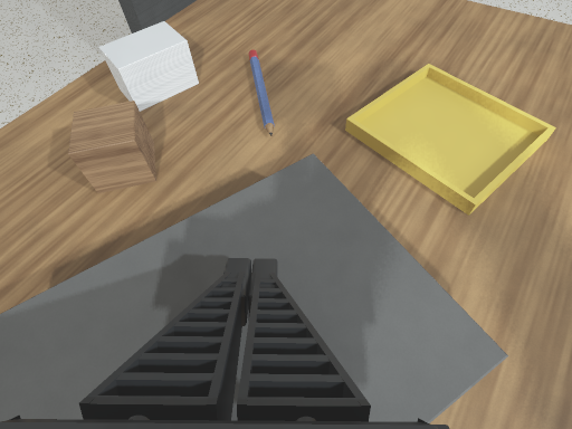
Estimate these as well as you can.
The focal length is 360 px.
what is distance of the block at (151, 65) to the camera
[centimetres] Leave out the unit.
30.5
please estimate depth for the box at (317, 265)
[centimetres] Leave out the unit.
18.1
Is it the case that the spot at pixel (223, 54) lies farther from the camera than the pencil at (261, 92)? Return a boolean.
true
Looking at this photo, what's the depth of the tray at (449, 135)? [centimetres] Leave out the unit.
28.9
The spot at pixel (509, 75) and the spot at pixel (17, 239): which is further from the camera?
spot at pixel (509, 75)
